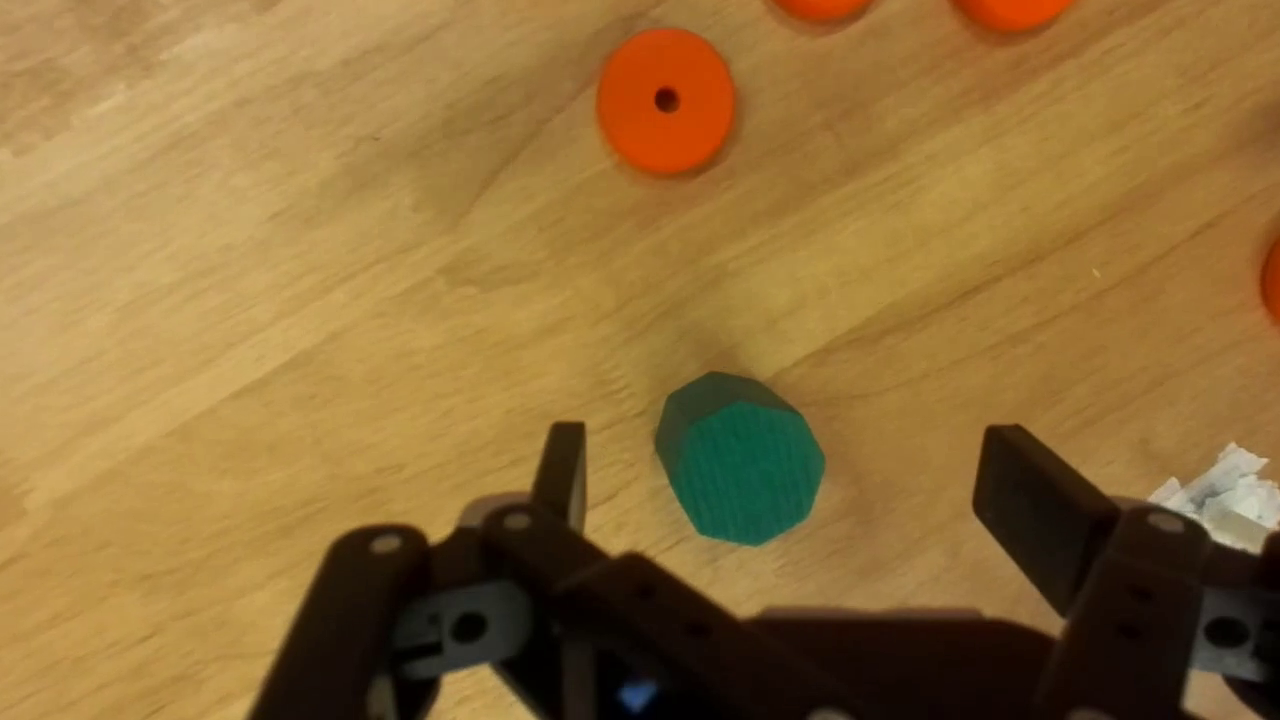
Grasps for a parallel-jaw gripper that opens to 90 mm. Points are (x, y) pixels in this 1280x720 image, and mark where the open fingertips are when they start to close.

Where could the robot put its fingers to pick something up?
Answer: [[641, 509], [806, 375]]

